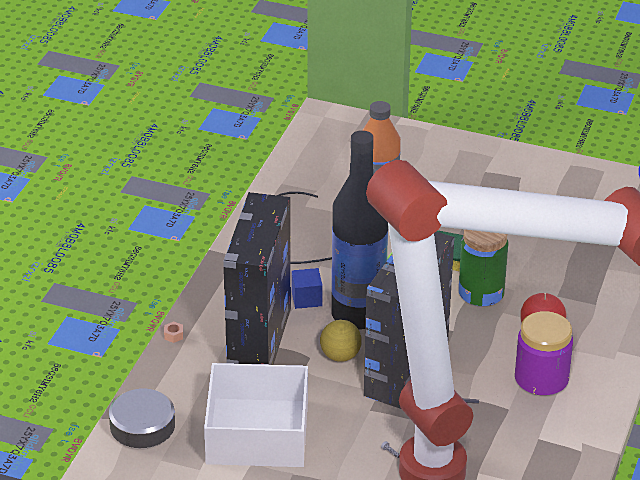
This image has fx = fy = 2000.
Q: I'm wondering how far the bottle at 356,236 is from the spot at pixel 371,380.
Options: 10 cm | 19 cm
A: 19 cm
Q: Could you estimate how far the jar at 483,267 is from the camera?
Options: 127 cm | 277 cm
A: 277 cm
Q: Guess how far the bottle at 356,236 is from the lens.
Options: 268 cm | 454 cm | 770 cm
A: 268 cm
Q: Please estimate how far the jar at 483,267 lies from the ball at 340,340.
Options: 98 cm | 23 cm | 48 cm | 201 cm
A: 23 cm
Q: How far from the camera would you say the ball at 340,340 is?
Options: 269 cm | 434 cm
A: 269 cm
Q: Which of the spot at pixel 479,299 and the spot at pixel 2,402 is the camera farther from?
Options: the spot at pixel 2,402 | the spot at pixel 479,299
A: the spot at pixel 2,402
